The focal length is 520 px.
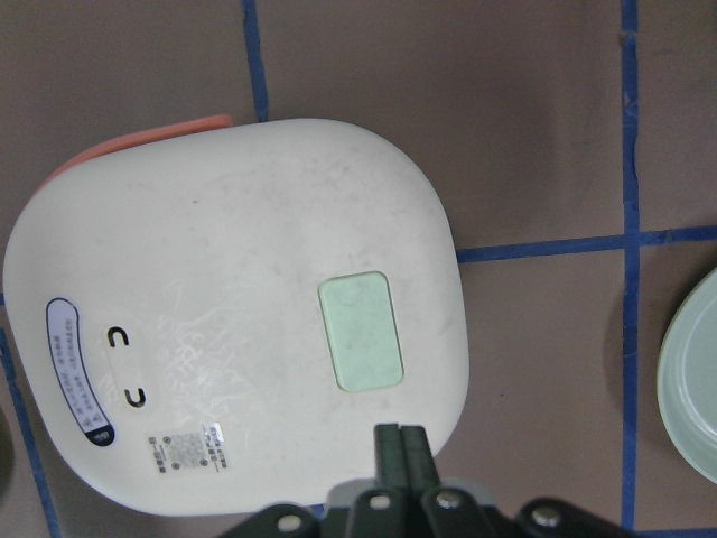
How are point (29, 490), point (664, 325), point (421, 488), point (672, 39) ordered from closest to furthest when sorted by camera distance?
point (421, 488) < point (672, 39) < point (664, 325) < point (29, 490)

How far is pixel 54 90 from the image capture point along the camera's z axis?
1.194ft

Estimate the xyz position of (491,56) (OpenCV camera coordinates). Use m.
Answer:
(0.082, -0.136, 0.338)

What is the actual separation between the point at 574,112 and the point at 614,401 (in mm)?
213

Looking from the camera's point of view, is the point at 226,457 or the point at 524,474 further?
the point at 524,474

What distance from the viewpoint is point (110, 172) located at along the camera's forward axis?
0.634 feet

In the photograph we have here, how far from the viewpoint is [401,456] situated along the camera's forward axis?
0.447 feet

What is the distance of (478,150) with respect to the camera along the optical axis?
13.84 inches

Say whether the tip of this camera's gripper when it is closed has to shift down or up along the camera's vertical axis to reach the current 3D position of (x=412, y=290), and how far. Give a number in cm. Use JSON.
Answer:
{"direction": "up", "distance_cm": 5.1}

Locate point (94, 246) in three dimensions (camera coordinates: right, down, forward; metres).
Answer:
(-0.101, -0.007, 0.193)

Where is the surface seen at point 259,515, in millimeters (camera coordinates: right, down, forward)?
(-22, 53, 110)

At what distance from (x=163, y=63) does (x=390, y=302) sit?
268mm

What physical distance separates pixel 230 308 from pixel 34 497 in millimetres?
393

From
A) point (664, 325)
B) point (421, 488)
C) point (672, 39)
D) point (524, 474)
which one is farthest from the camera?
point (524, 474)

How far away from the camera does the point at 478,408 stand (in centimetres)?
39.5

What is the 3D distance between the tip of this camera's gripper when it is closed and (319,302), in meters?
0.062

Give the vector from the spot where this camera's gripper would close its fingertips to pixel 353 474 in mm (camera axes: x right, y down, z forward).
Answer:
(-16, 23, 47)

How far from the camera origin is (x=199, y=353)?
0.197 metres

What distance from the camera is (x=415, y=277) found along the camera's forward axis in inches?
7.47

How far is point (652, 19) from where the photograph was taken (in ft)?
1.066

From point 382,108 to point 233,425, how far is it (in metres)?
0.233

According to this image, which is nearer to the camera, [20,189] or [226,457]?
[226,457]

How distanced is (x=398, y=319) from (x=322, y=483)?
0.249 ft

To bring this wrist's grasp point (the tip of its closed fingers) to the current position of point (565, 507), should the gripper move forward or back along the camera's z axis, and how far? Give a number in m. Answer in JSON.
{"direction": "back", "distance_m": 0.053}

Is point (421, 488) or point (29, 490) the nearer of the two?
point (421, 488)

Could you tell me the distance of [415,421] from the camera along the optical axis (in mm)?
201

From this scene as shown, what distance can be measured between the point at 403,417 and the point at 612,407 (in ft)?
0.841
